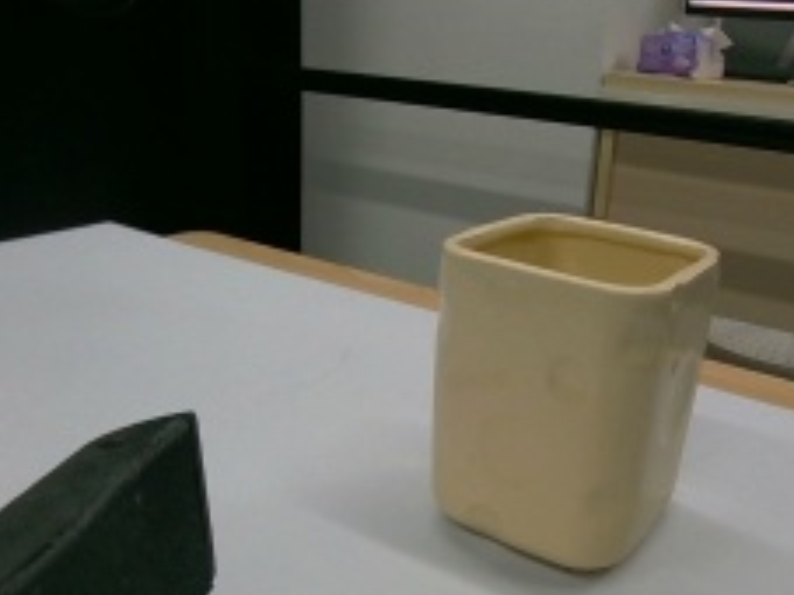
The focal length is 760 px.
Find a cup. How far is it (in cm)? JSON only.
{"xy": [571, 393], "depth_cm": 23.6}
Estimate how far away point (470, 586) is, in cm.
26.1
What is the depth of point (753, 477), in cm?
34.0
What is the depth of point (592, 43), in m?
1.38
